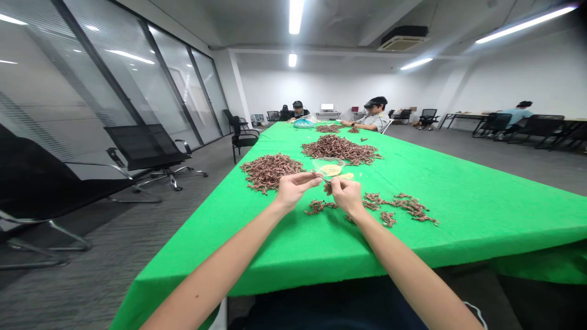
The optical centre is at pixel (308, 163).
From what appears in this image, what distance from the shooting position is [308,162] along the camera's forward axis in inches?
30.14

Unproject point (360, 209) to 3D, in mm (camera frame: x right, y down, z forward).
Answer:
(113, 133, 318)

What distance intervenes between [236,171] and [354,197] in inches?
21.43

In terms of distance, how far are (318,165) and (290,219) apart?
1.228 feet

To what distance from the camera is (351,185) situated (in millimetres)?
337

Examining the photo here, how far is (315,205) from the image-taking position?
0.421 metres

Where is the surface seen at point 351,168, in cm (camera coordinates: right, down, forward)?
(20.0, 2.4, 69.0)

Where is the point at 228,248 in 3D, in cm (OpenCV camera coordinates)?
(-13.8, 19.1, 24.8)

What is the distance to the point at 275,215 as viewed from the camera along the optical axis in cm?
29.8

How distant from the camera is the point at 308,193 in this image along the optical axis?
502mm

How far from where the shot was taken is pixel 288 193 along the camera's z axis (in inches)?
12.55

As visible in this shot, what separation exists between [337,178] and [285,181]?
0.126 m

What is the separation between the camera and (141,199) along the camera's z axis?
166.0 centimetres

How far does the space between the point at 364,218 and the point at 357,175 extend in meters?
0.341

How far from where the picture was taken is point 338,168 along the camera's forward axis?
2.118 ft

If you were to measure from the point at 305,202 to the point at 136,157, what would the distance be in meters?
2.654

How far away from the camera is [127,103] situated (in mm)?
1856

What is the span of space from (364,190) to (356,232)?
7.93 inches
